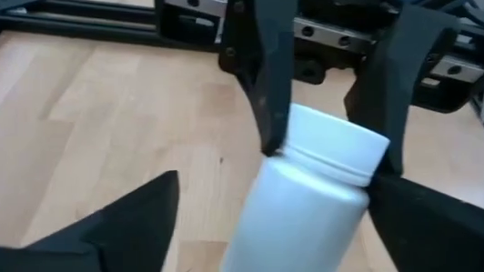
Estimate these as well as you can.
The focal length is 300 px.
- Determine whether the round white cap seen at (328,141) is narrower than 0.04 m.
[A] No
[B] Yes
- B
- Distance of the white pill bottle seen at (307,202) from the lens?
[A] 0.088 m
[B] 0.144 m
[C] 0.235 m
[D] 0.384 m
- A
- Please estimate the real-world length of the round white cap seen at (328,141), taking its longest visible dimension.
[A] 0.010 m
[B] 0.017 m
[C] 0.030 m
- C
